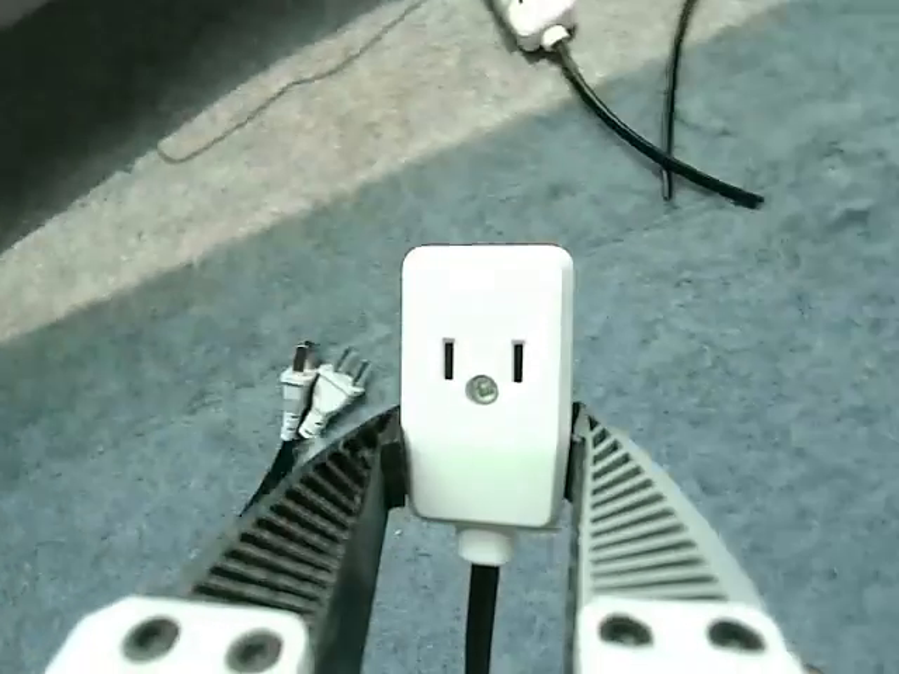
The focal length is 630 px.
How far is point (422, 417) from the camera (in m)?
0.121
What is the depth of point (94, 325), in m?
0.377
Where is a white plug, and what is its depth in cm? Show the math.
Pixel: (485, 386)
Opposite edges: (484, 565), (488, 246)
Size in pixels = √((488 − 484)² + (565 − 246)²) = 319 px
Physical size ≈ 6.1 cm
Depth = focal length × physical size ÷ size in pixels = 630 × 6.1 ÷ 319 = 12.0 cm
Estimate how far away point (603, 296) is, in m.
0.295
